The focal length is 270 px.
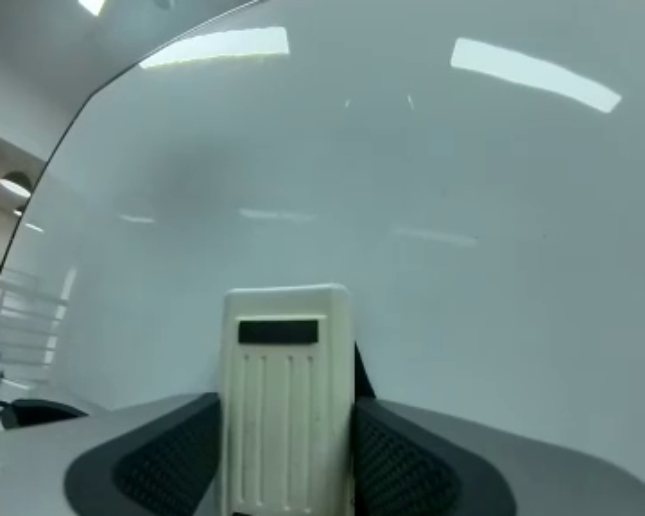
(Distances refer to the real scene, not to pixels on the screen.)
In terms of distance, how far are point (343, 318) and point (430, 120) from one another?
158 millimetres

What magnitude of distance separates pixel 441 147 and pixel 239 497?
212 millimetres

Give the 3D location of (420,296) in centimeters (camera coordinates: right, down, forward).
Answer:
(5.1, 2.0, 13.9)

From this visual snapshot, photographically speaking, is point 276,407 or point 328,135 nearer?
point 276,407

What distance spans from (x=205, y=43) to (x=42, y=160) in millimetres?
2992

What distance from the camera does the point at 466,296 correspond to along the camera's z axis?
132mm

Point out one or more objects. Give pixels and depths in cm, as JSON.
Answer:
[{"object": "eraser", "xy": [285, 420], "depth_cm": 8.5}]

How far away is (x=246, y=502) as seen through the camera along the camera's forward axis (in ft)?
0.250

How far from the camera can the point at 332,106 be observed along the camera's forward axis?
0.678 feet

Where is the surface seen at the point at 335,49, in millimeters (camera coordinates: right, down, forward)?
(19, -213, 240)

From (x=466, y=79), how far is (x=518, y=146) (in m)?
0.073

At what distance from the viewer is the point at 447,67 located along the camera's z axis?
0.190 metres

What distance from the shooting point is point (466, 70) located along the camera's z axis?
18.3 cm

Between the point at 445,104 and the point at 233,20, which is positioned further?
the point at 233,20

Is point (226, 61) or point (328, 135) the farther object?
point (226, 61)

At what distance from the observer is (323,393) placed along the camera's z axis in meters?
0.085

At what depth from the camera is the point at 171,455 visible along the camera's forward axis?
0.058 m

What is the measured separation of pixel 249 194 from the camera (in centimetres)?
19.7
